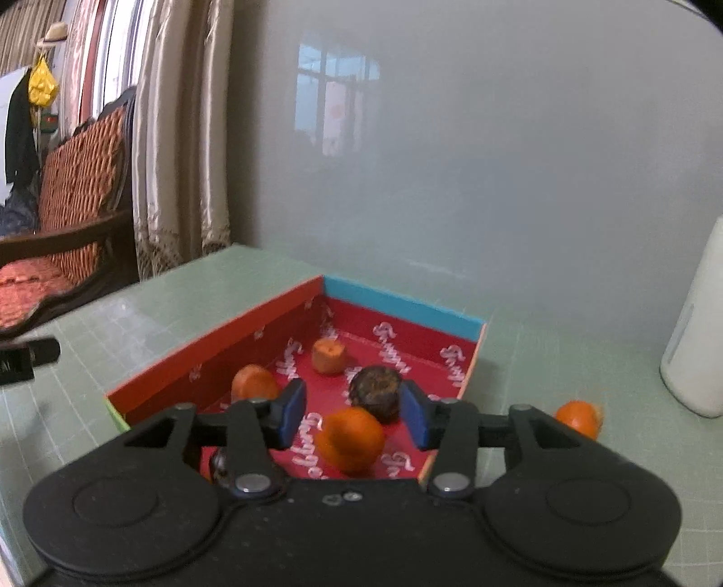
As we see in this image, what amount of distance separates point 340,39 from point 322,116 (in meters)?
0.140

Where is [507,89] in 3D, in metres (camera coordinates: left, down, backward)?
(-0.194, -0.276, -0.330)

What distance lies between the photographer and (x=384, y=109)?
425mm

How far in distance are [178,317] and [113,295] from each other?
0.448 ft

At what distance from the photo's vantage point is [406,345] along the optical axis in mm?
309

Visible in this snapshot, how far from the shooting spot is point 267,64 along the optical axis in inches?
19.13

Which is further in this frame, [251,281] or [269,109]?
[269,109]

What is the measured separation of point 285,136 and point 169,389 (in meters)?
0.482

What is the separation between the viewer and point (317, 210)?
54.4 centimetres

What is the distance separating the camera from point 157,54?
0.407 m

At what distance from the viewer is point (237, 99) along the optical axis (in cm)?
54.6

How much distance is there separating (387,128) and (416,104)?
5.6cm

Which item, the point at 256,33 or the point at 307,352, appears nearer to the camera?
the point at 307,352

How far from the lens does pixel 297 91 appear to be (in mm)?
481

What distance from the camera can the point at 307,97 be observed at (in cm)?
47.7

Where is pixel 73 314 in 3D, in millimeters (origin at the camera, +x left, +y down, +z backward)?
(357, 10, -319)

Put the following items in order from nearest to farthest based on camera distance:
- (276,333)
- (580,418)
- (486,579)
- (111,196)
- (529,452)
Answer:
(486,579)
(529,452)
(580,418)
(276,333)
(111,196)

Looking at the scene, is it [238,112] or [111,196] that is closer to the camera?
[238,112]

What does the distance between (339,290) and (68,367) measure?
0.290 metres

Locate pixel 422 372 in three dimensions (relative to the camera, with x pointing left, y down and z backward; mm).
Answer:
(-60, 58, -291)

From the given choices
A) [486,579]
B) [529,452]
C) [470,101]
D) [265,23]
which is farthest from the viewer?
[265,23]

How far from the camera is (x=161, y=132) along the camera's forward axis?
47.6 centimetres

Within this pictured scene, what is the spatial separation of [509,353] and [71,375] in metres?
0.440
